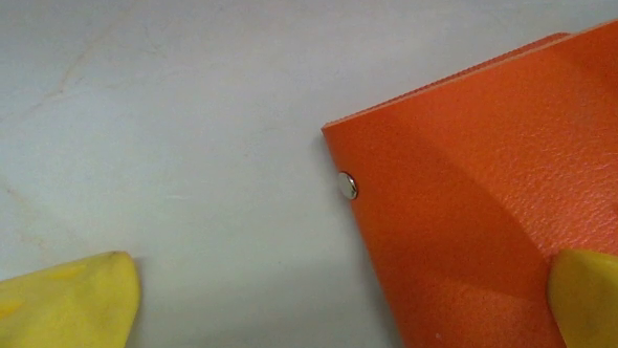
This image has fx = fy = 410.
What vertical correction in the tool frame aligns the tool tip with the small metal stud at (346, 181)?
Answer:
That's 0.020 metres up, gripper frame.
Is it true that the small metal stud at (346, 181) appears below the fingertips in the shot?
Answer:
No.
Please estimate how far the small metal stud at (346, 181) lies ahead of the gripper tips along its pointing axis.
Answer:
Looks like 0.006 metres.
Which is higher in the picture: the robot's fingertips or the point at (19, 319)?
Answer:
In the picture, the robot's fingertips appear higher than the point at (19, 319).
